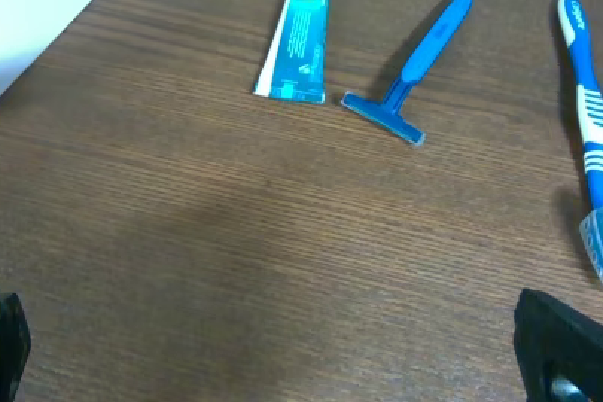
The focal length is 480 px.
What's the spacing between the jaw tips and the toothpaste tube (cm)? -> 16.4 cm
